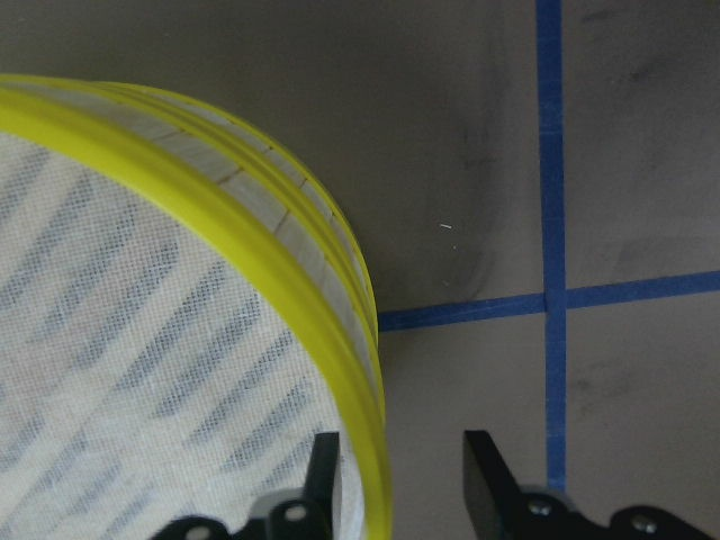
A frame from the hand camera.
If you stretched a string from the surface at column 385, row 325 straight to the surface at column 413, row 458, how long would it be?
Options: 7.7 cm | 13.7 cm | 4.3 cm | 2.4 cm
7.7 cm
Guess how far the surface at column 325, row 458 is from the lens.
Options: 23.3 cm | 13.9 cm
13.9 cm
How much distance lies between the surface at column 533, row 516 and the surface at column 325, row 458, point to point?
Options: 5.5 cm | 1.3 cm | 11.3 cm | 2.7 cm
5.5 cm
